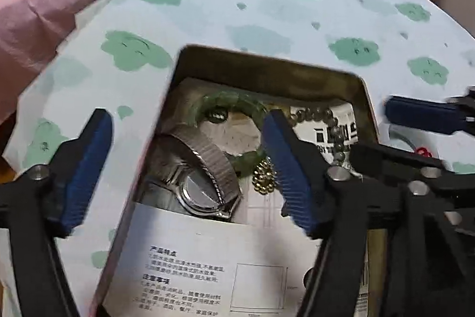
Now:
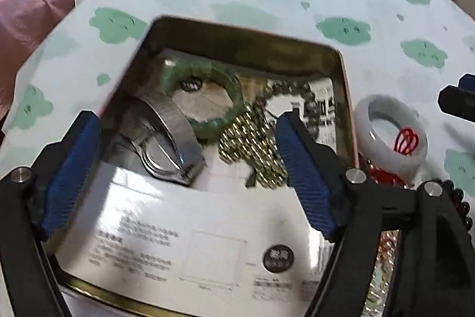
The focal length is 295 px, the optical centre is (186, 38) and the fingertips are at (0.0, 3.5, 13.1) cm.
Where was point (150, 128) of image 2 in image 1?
[182, 165]
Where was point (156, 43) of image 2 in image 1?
[179, 72]
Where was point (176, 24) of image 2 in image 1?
[199, 53]
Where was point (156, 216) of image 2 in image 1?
[199, 253]
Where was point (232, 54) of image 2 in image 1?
[254, 81]
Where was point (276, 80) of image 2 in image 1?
[300, 106]
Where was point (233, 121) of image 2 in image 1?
[266, 153]
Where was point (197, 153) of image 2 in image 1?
[236, 187]
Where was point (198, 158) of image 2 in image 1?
[237, 193]
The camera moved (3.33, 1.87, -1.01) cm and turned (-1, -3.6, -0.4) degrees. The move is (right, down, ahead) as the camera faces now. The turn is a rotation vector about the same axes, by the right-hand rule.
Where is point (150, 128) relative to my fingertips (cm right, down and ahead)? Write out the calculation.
Same point in image 1: (182, 165)
Lens distortion: small
With the camera's turn undone = (182, 165) rotated by (1, 3.6, 0.4) degrees = (200, 159)
Disparity in x = 200 − 150 = 50 px
Pixels from centre = 200 − 186 = 14 px
Depth = (focal length × move right − pixels from centre × move ahead) / disparity = (295 × 3.33 − 14 × (-1.01)) / 50 = (982.35 − (-14.14)) / 50 = 996.49 / 50 = 19.9 cm
Right of the camera ≈ -2.6 cm
Down from the camera ≈ 6.4 cm
From the fingertips = (right, down, depth) − fingertips = (-2.6, 6.4, 19.9) − (0.0, 3.5, 13.1) = (-2.6, 2.9, 6.8) cm
If I closed now, would that point be between the fingertips? no
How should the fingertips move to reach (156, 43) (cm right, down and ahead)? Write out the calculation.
Same point in image 1: (179, 72)
Lens distortion: small
With the camera's turn undone = (179, 72) rotated by (1, 3.6, 0.4) degrees = (197, 67)
Disparity in x = 197 − 156 = 41 px
Pixels from centre = 197 − 186 = 11 px
Depth = (focal length × move right − pixels from centre × move ahead) / disparity = (295 × 3.33 − 11 × (-1.01)) / 41 = (982.35 − (-11.11)) / 41 = 993.46 / 41 = 24.2 cm
Right of the camera = (x − centre x) × depth / focal length = (156 − 186) × 24.2 / 295 = -2.5 cm
Down from the camera = (y − centre y) × depth / focal length = (43 − 38) × 24.2 / 295 = 0.4 cm
From the fingertips = (right, down, depth) − fingertips = (-2.5, 0.4, 24.2) − (0.0, 3.5, 13.1) = (-2.5, -3.1, 11.1) cm
If I closed now, would that point be between the fingertips? no
